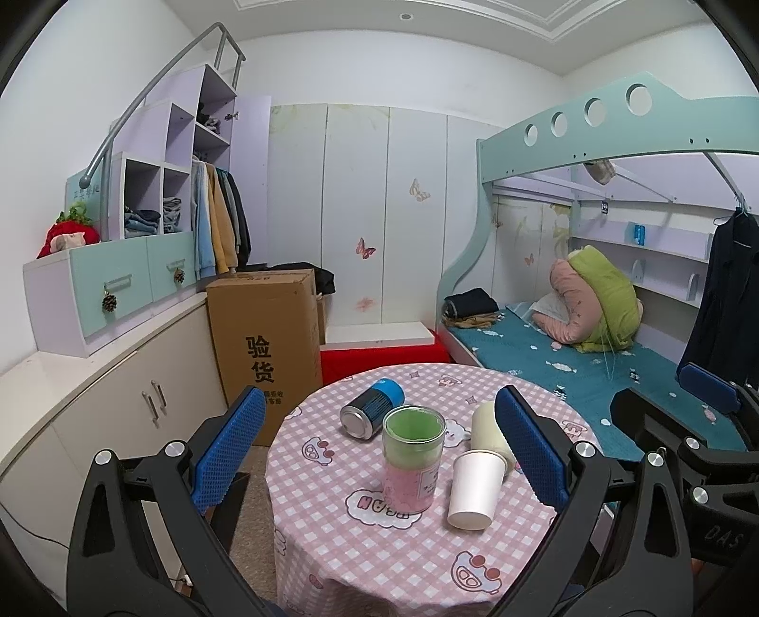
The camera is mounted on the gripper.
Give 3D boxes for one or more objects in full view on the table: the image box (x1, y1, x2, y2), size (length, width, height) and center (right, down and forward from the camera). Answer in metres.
- white paper cup: [447, 450, 507, 531], [0.078, 0.062, 0.065], [0.112, 0.222, 0.279] m

